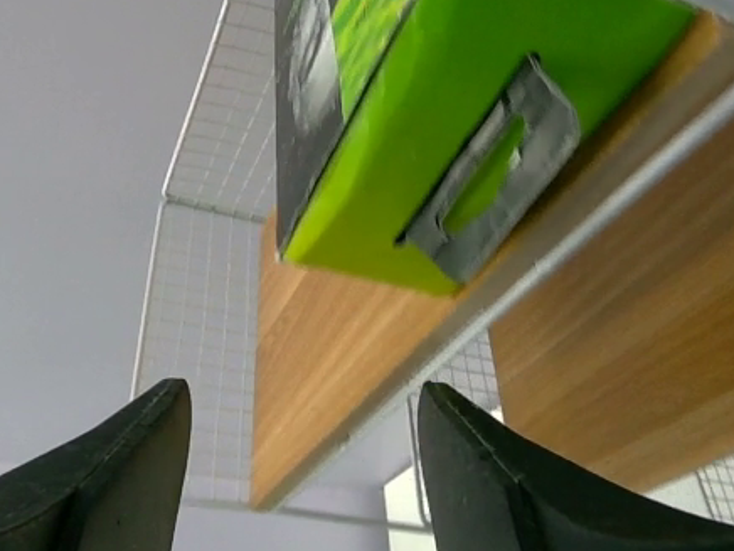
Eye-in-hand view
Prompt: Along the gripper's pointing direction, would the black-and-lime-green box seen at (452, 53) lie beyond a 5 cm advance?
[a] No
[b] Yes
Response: [a] No

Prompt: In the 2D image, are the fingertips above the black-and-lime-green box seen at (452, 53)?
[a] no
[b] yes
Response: [a] no

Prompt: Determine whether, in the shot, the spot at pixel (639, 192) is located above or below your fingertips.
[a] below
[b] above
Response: [b] above

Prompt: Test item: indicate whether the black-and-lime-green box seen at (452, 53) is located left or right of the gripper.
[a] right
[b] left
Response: [a] right

